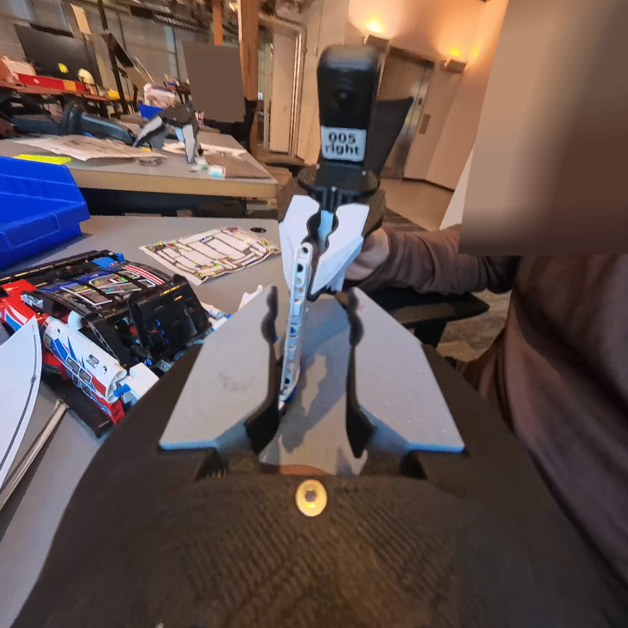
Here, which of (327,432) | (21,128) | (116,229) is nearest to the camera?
(327,432)

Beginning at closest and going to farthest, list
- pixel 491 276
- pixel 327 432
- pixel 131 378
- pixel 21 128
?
pixel 131 378, pixel 327 432, pixel 491 276, pixel 21 128

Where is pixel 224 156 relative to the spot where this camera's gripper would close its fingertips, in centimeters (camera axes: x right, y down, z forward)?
(-24.5, -41.5, 56.8)

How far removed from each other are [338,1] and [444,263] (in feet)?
20.836

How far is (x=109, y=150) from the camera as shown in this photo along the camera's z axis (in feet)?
1.763

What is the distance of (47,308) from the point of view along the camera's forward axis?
20.7cm

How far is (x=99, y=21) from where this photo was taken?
4973mm

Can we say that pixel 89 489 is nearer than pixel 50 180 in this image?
Yes

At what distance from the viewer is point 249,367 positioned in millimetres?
84

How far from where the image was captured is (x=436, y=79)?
4.742 metres

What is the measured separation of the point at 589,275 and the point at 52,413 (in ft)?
1.411

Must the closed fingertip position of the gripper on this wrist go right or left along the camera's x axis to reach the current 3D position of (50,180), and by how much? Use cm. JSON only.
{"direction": "left", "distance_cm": 40.8}

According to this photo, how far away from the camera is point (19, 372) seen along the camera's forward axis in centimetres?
19.5

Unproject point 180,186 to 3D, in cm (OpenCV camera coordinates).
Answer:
(-27.4, -26.0, 53.9)

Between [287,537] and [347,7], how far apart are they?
6.313m

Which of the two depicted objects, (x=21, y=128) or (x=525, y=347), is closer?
(x=525, y=347)

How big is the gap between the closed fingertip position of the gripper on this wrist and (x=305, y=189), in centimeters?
12.5

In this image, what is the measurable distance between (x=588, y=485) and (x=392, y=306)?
241 mm

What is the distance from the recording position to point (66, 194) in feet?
1.366

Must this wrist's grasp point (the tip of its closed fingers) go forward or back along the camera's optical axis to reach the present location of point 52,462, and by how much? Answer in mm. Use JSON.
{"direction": "forward", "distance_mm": 20}

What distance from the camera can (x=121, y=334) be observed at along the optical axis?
21.0 cm

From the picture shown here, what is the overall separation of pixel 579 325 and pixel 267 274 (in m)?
0.362

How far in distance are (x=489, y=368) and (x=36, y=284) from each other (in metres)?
0.474

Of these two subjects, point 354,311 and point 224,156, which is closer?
point 354,311

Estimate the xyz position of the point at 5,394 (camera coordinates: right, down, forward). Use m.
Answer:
(-0.225, 0.059, 0.192)

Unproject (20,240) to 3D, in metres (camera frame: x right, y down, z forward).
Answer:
(-0.377, -0.095, 0.338)

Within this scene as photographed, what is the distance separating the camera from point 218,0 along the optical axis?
15.499 feet
